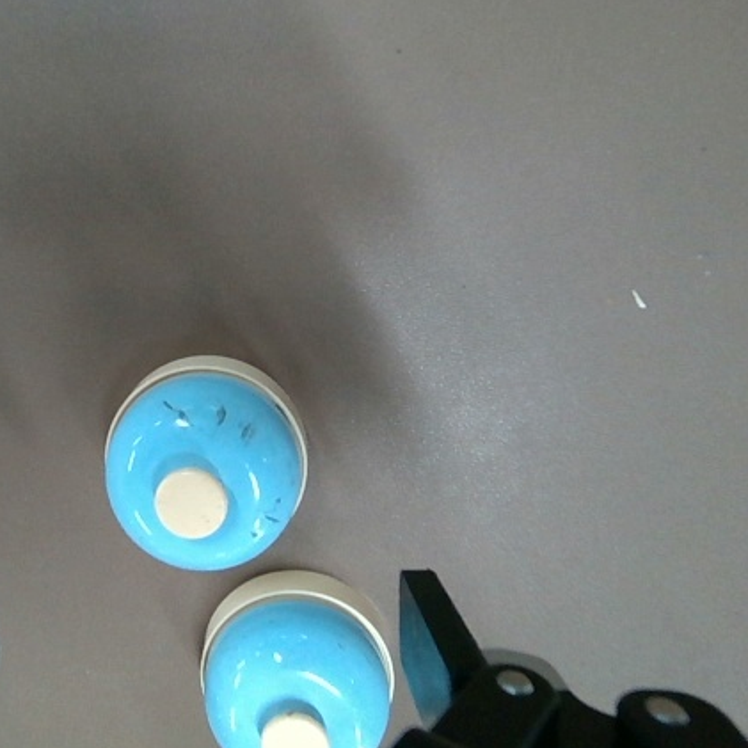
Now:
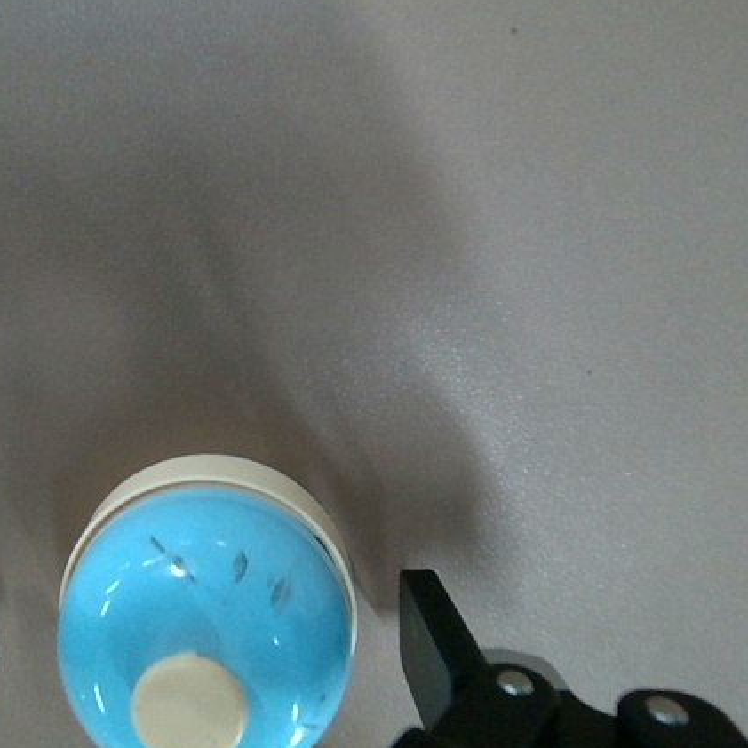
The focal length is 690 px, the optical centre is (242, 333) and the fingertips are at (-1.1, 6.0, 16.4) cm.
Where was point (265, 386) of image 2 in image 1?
[243, 306]
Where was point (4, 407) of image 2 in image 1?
[66, 327]
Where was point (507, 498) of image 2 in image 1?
[414, 376]
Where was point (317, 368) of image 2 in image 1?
[283, 293]
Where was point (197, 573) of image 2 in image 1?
[193, 420]
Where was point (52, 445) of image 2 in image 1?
[98, 352]
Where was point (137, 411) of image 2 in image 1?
[156, 326]
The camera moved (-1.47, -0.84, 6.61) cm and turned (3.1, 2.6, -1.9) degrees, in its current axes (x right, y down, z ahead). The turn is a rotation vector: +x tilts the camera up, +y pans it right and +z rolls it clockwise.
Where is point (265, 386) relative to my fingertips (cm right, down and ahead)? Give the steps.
In image 1: (243, 306)
Lens distortion: small
Corrected for the turn = (243, 306) rotated by (-3.1, -2.6, 1.9) degrees = (212, 343)
Parallax in x = 212 − 265 = -53 px
Pixels from centre = 212 − 242 = -30 px
Depth = (focal length × move right − pixels from centre × move ahead) ÷ parallax = (690 × (-1.47) − (-30) × 6.61) ÷ (-53) = (-1014.3 − (-198.3)) ÷ (-53) = -816 ÷ (-53) = 15.4 cm
Right of the camera = (x − centre x) × depth ÷ focal length = (265 − 242) × 15.4 ÷ 690 = 0.5 cm
Down from the camera = (y − centre y) × depth ÷ focal length = (386 − 333) × 15.4 ÷ 690 = 1.2 cm
From the fingertips = (right, down, depth) − fingertips = (0.5, 1.2, 15.4) − (-1.1, 6.0, 16.4) = (1.6, -4.8, -1.0) cm
Between the fingers? no
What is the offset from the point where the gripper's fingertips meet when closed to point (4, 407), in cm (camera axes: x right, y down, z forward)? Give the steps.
In image 1: (66, 327)
Lens distortion: small
Corrected for the turn = (66, 327) rotated by (-3.1, -2.6, 1.9) degrees = (32, 358)
Parallax in y = 358 − 407 = -49 px
Pixels from centre = 358 − 333 = 25 px
Depth = (focal length × move down − pixels from centre × move ahead) ÷ parallax = (690 × (-0.84) − 25 × 6.61) ÷ (-49) = (-579.6 − 165.25) ÷ (-49) = -744.85 ÷ (-49) = 15.2 cm
Right of the camera = (x − centre x) × depth ÷ focal length = (4 − 242) × 15.2 ÷ 690 = -5.2 cm
Down from the camera = (y − centre y) × depth ÷ focal length = (407 − 333) × 15.2 ÷ 690 = 1.6 cm
From the fingertips = (right, down, depth) − fingertips = (-5.2, 1.6, 15.2) − (-1.1, 6.0, 16.4) = (-4.1, -4.4, -1.2) cm
Between the fingers? no
